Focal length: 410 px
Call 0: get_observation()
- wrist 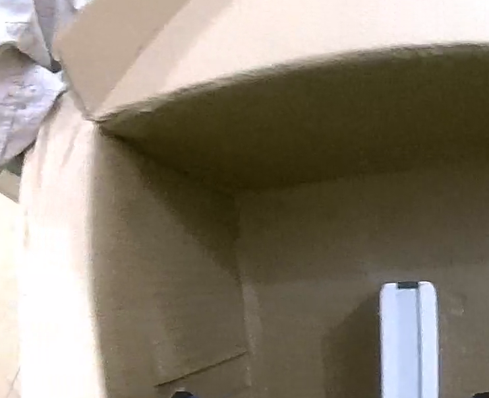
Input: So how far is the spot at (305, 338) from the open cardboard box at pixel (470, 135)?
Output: The distance is about 11.6 cm.
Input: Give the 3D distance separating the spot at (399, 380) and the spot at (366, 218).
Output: roughly 7.9 cm
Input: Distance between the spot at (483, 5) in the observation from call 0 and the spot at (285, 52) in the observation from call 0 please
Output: I'd say 6.0 cm.
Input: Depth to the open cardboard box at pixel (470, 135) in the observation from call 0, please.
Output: Maybe 12.9 cm.
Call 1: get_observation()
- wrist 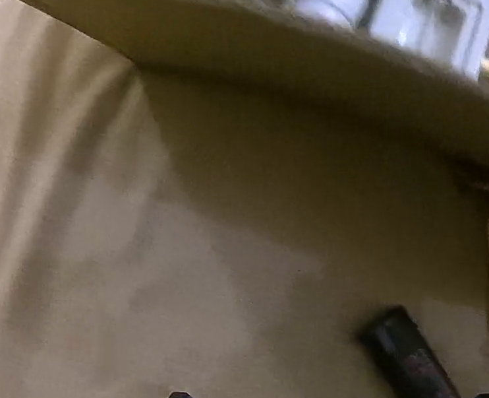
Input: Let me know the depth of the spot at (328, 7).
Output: I'd say 13.8 cm.
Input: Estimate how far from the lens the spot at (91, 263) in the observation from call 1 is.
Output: Looks like 13.9 cm.
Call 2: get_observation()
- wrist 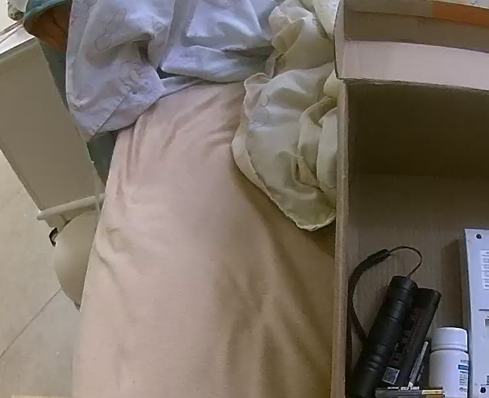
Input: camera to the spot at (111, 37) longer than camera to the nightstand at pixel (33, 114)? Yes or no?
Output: No
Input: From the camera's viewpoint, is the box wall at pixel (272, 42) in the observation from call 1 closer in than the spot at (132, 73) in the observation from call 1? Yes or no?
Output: Yes
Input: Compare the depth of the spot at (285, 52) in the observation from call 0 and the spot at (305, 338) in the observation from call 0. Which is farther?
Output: It would be the spot at (305, 338) in the observation from call 0.
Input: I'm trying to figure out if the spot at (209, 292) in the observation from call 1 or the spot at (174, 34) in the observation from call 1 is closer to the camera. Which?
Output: Looks like the spot at (174, 34) in the observation from call 1.
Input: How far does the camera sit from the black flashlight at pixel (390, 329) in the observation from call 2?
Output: Maybe 23.4 cm.
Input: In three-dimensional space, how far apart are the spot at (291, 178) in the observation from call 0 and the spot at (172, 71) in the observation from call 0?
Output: Close to 8.4 cm.
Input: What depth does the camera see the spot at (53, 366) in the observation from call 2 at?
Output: Approximately 83.3 cm.
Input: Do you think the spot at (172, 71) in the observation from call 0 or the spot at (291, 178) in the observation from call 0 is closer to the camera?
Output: It looks like the spot at (172, 71) in the observation from call 0 is nearer.
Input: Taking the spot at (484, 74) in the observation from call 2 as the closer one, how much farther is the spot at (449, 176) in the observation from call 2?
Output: The spot at (449, 176) in the observation from call 2 is farther by 4.9 cm.
